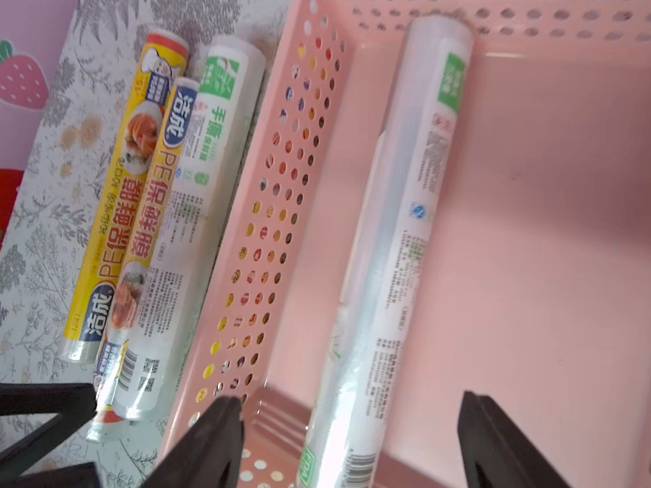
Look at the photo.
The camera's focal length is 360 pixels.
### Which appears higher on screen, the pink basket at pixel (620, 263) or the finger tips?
the pink basket at pixel (620, 263)

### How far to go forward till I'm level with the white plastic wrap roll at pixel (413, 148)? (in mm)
157 mm

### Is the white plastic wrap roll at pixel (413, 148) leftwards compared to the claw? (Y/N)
N

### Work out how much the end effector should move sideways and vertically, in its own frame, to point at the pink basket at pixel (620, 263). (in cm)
15.9 cm right; 3.0 cm down

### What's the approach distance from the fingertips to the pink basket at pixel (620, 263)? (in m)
0.117 m

